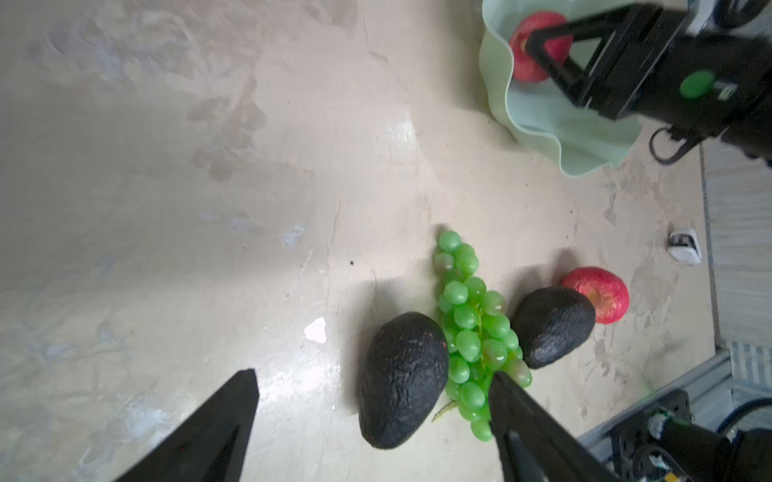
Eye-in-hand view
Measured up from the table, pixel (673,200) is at zero centimetres.
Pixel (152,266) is zero centimetres above the table.
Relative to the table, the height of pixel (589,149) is four centimetres.
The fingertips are twelve centimetres off the table.
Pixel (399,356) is five centimetres above the table.
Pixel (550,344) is four centimetres above the table.
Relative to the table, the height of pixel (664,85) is twelve centimetres.
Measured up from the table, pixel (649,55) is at twelve centimetres.
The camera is twenty-one centimetres above the table.
